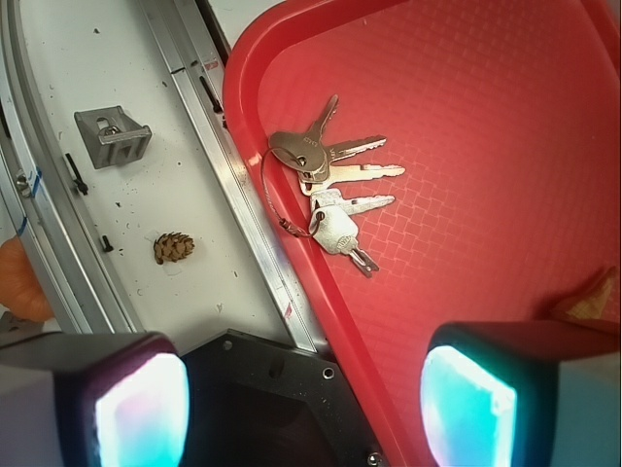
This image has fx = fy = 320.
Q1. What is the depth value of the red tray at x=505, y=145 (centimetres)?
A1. About 19.8 cm from the camera.

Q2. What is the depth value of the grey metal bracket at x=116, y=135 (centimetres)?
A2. About 17.1 cm from the camera.

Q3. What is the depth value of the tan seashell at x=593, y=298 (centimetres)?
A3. About 18.6 cm from the camera.

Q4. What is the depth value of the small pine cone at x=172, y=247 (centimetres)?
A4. About 19.9 cm from the camera.

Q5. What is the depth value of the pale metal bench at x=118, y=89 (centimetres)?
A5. About 20.2 cm from the camera.

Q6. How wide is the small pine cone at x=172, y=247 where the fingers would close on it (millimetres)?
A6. Something like 25 mm.

